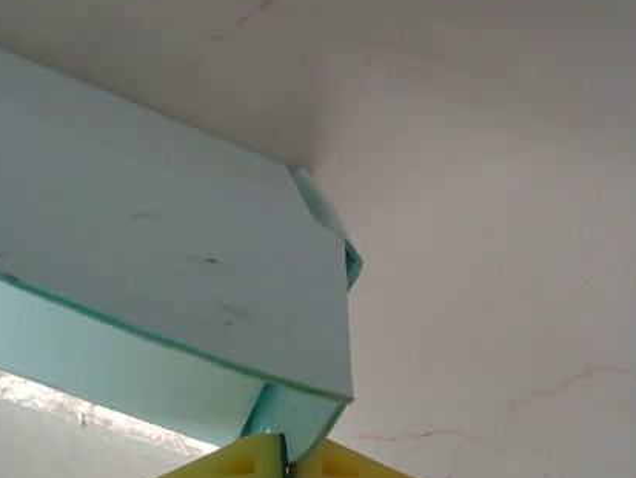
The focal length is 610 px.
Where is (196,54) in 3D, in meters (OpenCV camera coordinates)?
(-0.039, -0.058, 0.190)

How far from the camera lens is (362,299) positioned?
0.673 ft

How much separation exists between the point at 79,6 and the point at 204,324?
0.15 metres

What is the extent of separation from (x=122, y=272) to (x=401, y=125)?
138 millimetres

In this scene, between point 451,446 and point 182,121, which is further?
point 451,446

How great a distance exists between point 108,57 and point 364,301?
115mm

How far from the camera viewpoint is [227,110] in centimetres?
19.4

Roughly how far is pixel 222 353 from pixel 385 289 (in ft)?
0.47

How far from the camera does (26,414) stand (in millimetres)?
208

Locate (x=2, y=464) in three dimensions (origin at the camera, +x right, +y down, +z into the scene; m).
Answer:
(-0.115, 0.082, 0.211)

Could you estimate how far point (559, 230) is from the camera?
0.669ft

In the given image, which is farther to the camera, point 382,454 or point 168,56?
point 382,454

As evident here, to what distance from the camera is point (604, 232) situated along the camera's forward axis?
0.20 meters

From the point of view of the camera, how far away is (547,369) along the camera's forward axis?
212 millimetres

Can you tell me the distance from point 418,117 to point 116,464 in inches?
6.30

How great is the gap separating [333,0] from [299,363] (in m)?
0.15

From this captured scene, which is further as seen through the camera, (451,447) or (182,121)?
(451,447)

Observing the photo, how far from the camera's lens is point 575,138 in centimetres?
19.9

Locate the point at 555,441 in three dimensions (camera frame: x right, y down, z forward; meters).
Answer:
(0.084, 0.072, 0.216)

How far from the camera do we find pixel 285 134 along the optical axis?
196mm

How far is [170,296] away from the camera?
74 mm
